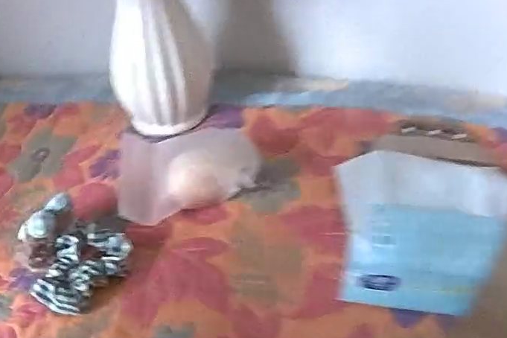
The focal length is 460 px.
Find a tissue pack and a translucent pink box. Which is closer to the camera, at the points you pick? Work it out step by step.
Tissue pack: pixel (425, 238), depth ≈ 23.7 cm
Translucent pink box: pixel (187, 171), depth ≈ 33.4 cm
Depths: 23.7 < 33.4
Closer to the camera: tissue pack
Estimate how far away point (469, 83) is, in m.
0.42
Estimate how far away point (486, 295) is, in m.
0.17
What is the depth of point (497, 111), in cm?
39.3
